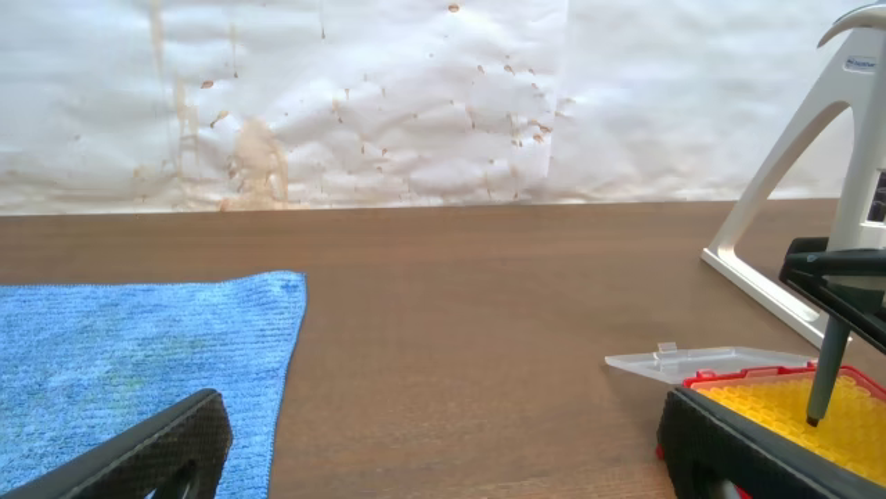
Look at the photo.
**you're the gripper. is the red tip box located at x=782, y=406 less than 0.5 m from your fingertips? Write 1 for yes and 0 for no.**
1

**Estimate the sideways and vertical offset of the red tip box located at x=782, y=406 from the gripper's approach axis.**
right: 0.194 m, down: 0.121 m

